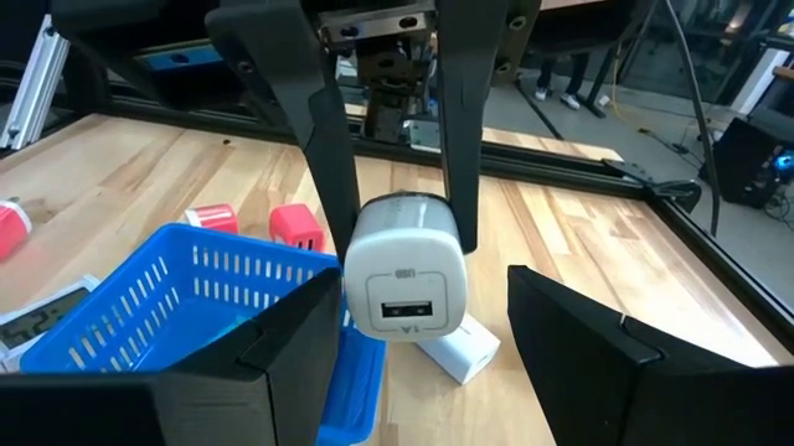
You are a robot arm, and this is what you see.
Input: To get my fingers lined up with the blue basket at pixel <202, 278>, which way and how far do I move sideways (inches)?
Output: Around 5.5 inches left.
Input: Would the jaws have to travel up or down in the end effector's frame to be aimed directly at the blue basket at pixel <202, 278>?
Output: Move down.
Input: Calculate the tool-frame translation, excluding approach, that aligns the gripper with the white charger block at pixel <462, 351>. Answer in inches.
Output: You'd move 1.3 inches right and 4.5 inches down.
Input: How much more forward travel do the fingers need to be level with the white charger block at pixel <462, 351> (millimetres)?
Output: Close to 116 millimetres.
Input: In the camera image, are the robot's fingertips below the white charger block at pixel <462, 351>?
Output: No.
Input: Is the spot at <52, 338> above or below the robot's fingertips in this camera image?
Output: The spot at <52, 338> appears below the robot's fingertips in the camera image.
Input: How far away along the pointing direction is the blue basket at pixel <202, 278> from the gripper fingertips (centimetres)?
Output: About 14.4 centimetres along the axis.
